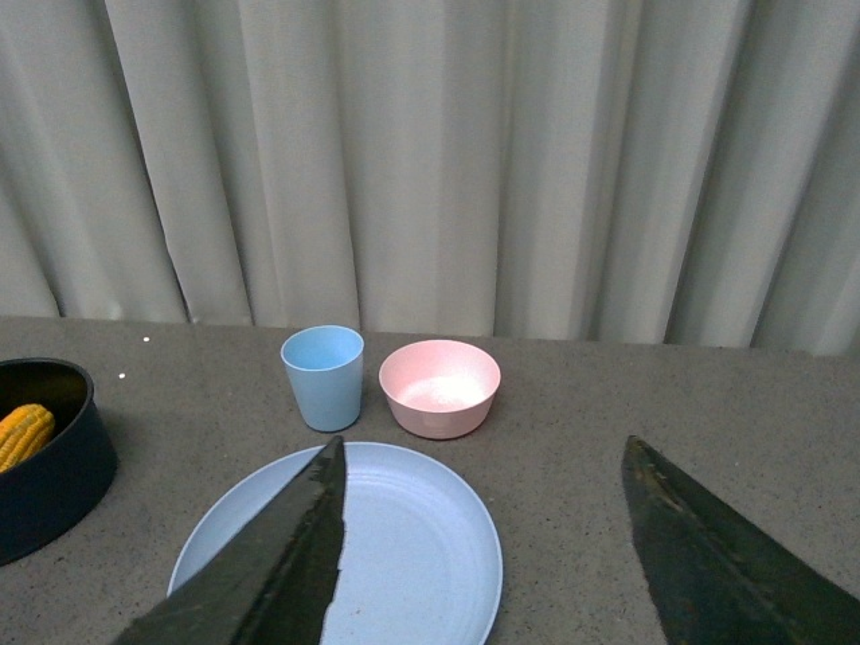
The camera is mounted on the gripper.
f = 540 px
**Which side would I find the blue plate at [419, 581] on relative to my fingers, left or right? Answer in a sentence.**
To reach the blue plate at [419, 581], the hand has to go left.

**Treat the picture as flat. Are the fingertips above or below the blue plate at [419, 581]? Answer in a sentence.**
In the picture, the fingertips are above the blue plate at [419, 581].

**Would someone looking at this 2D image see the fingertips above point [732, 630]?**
Yes.

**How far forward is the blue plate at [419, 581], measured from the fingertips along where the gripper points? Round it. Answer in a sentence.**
Along where the gripper points, the separation between its tips and the blue plate at [419, 581] is 16 centimetres.

